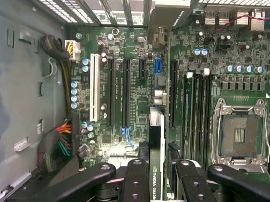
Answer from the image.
Of the gpu at column 156, row 149 and the motherboard at column 140, row 43, which one is farther from the camera?

motherboard

Width across the bare silver processor socket at column 240, row 134, please. (in centimeters) Digits only.

7.7

Length of the straight line joining the bare silver processor socket at column 240, row 134 and the short blue connector at column 157, row 66, in centimeters? Digits only.

14.9

